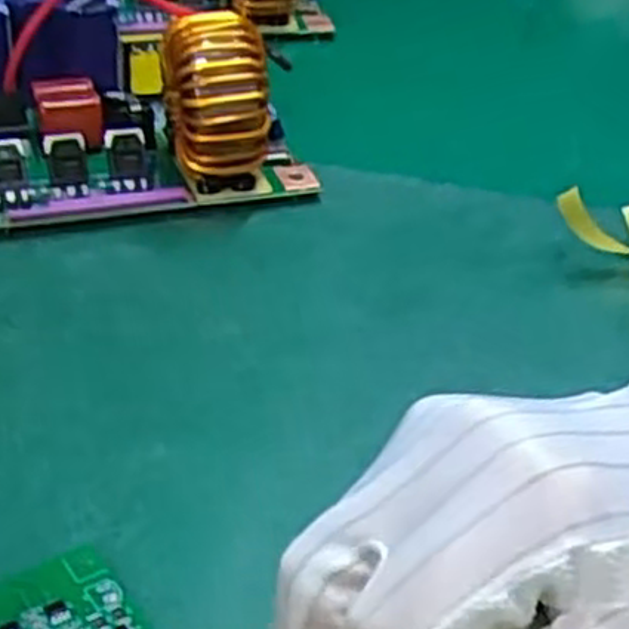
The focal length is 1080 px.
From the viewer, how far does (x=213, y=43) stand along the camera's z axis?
1.370ft

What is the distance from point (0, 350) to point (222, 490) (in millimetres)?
101

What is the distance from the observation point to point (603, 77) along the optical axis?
84.6cm

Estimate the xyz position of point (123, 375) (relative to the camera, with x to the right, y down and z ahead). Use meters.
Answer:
(-0.063, 0.020, 0.354)

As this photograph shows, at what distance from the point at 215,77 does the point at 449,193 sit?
11.2cm

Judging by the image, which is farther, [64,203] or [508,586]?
[64,203]

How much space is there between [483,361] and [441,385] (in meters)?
0.020

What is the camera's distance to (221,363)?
1.180ft

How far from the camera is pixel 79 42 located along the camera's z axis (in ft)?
1.553

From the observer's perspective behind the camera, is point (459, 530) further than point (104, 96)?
No

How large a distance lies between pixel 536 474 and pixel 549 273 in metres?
0.225

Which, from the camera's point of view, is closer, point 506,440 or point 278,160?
point 506,440

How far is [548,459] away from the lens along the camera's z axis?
0.677ft

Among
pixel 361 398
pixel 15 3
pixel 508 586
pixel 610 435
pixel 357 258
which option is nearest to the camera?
pixel 508 586

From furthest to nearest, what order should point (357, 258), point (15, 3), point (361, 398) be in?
point (15, 3) > point (357, 258) > point (361, 398)

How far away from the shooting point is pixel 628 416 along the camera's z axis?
23.0 cm

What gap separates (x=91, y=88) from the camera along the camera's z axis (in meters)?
0.468

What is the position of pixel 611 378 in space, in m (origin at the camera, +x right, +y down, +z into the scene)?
(0.102, 0.022, 0.372)

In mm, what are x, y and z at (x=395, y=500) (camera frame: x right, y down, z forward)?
(16, 38, 215)

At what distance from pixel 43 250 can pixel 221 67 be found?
9.8cm

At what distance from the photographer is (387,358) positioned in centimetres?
37.3

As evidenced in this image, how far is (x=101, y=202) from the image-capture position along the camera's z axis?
42.6 centimetres
